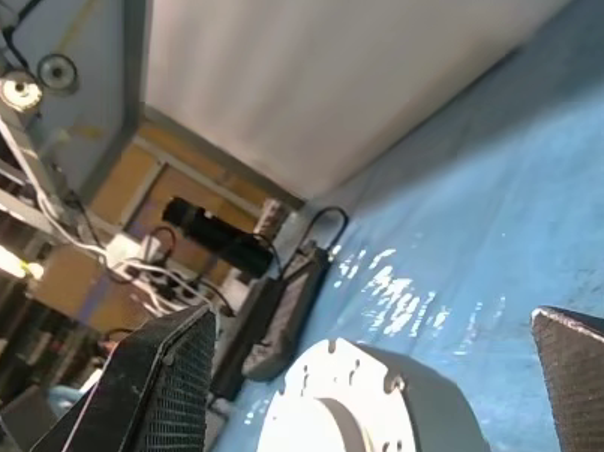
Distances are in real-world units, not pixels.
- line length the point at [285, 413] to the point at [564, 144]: 0.342 m.
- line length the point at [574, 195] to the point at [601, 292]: 0.098 m.
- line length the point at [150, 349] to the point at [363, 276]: 0.613 m.
